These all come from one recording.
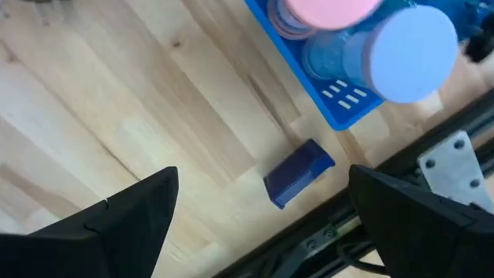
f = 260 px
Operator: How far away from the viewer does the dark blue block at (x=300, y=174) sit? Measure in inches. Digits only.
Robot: 8.7
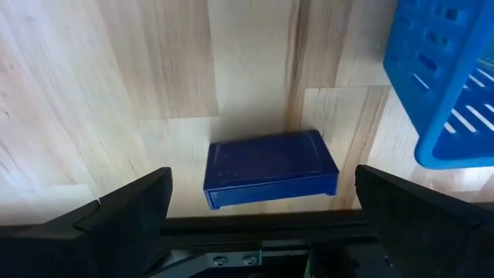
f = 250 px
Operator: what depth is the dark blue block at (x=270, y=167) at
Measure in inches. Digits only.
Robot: 4.8
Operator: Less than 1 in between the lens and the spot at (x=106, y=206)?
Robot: no
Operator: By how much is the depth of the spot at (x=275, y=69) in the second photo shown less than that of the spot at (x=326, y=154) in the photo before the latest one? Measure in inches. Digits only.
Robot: 3.7
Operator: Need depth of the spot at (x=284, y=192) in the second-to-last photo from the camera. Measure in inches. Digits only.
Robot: 8.7
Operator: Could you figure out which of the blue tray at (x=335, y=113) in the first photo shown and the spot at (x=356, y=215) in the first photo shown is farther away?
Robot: spot at (x=356, y=215) in the first photo shown
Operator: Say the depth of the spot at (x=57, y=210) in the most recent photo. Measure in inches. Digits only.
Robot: 6.9
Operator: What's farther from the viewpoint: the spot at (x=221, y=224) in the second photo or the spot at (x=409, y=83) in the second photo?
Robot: spot at (x=221, y=224) in the second photo
